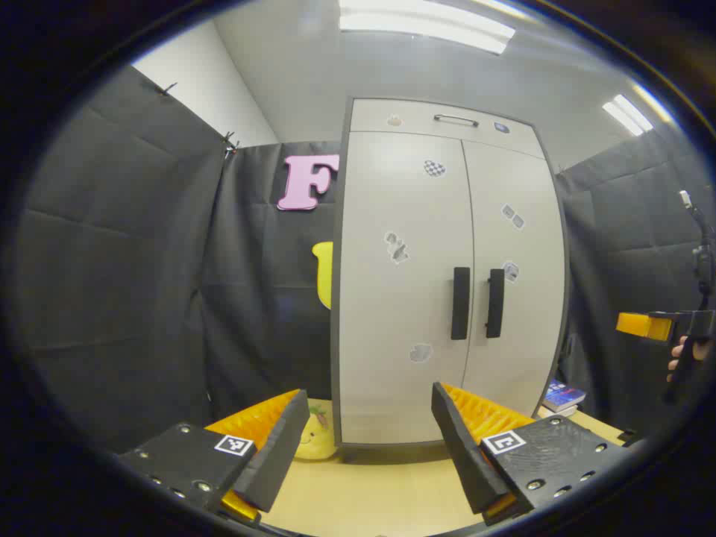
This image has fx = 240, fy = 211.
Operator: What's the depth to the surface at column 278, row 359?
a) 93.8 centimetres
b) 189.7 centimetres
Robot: a
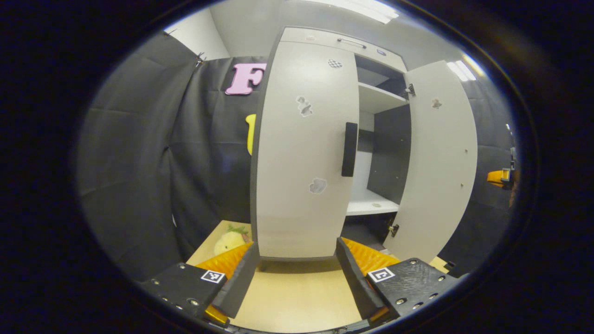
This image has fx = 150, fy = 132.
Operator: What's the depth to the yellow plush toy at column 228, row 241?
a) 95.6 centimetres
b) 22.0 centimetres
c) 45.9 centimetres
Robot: c
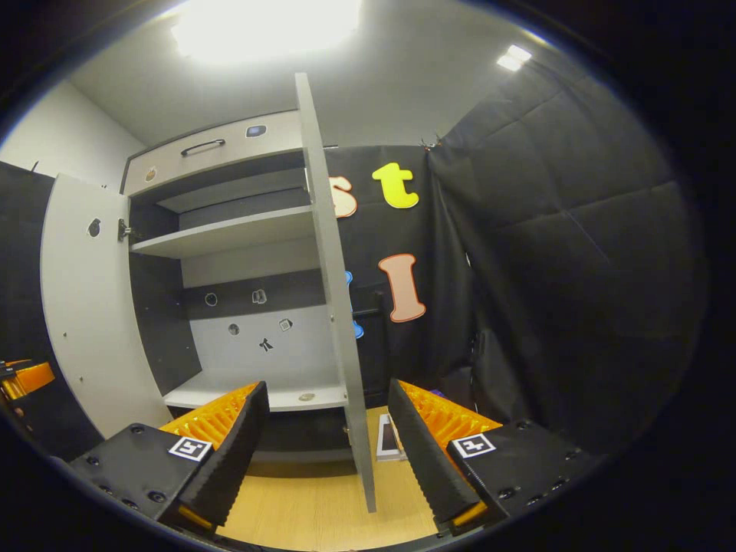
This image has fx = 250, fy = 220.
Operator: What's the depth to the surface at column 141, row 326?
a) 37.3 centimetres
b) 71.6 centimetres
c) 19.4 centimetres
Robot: a
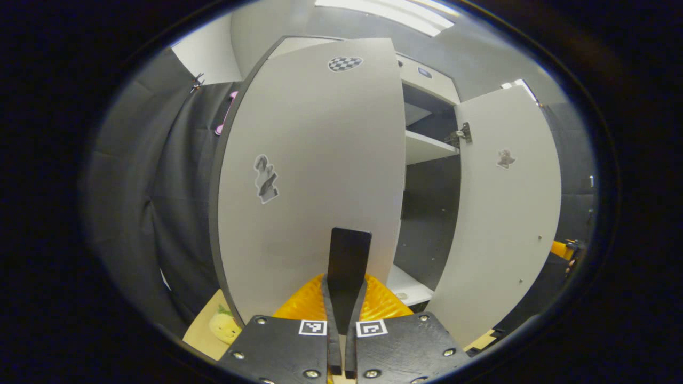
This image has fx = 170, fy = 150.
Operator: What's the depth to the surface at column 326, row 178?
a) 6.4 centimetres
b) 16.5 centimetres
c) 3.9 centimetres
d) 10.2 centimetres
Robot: b
